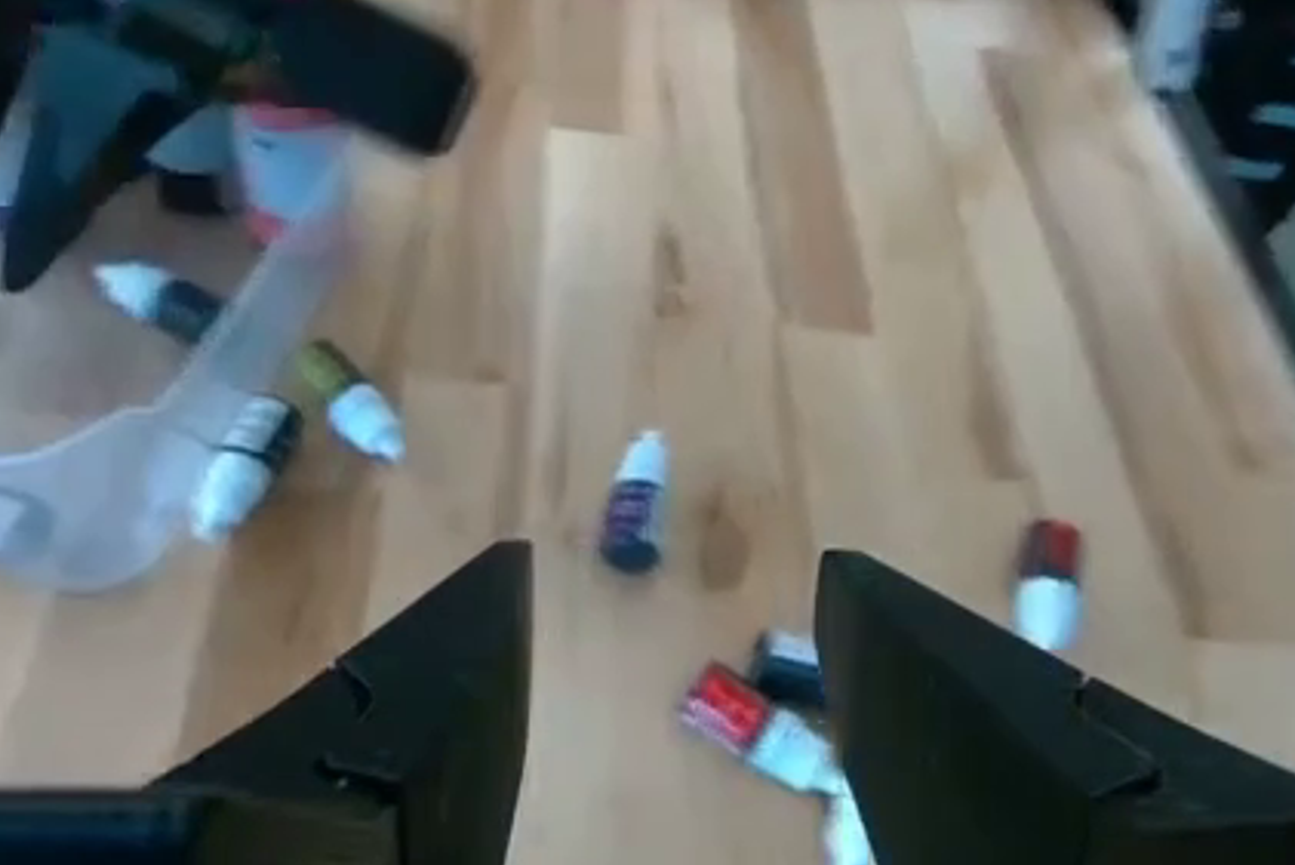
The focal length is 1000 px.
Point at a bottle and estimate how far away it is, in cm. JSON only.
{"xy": [635, 512], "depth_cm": 32.2}
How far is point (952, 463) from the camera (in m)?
0.378
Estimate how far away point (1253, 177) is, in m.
0.736
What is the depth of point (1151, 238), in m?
0.479
